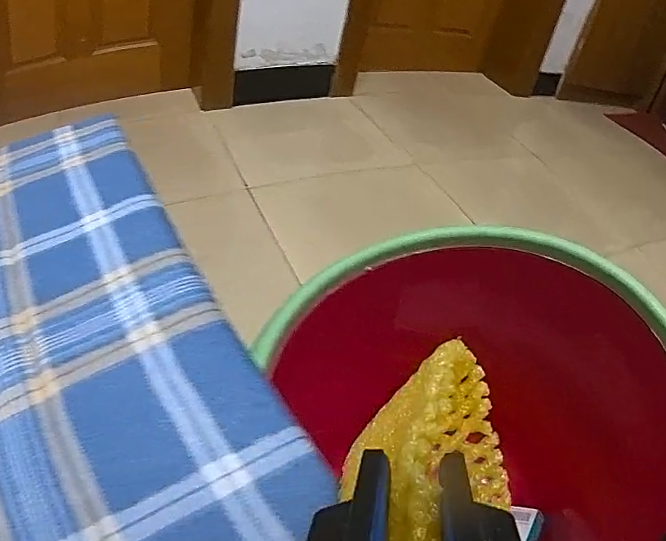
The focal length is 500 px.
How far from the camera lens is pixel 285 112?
159.3 centimetres

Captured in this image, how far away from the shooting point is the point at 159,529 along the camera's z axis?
13.7 centimetres

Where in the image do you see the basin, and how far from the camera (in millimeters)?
(590, 263), 269 millimeters

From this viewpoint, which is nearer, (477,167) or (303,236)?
(303,236)

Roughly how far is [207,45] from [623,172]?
156.7 centimetres

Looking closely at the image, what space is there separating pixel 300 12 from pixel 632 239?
1.255 metres

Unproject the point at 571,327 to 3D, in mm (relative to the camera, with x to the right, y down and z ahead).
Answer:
(153, 34, 296)

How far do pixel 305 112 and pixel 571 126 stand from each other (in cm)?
114.9

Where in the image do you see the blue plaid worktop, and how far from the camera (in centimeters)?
(18, 304), 19.6 centimeters

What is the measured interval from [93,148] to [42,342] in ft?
0.498

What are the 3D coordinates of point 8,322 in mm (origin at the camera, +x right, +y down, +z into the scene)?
(-145, 17, 188)

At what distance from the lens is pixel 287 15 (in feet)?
4.717

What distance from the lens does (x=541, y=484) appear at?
36.8cm

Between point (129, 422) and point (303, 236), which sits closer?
point (129, 422)

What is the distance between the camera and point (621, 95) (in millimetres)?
2306

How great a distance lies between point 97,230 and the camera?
9.16 inches

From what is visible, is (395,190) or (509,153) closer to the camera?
(395,190)

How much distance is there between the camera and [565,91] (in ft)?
7.098

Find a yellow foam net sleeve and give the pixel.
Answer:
[443, 418]

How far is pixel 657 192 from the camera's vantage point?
1.638 m
